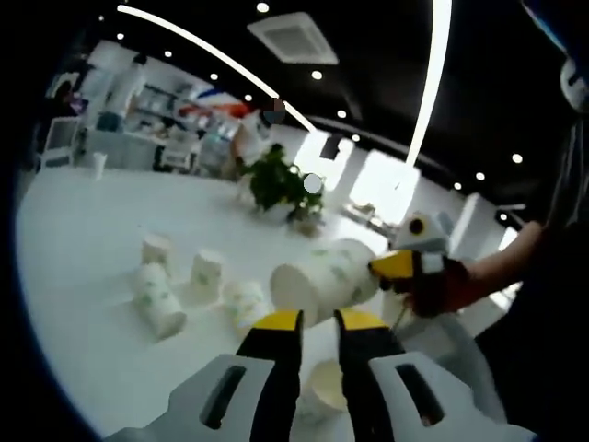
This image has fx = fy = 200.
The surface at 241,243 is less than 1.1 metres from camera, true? Yes.
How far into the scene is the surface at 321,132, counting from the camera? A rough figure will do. 5.4 metres.
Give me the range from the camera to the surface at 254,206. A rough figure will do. 1.0 metres.
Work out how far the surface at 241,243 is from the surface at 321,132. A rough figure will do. 5.6 metres.
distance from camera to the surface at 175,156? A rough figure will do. 2.1 metres.
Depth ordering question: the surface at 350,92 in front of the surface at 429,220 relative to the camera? No.
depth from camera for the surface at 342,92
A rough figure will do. 3.1 metres.
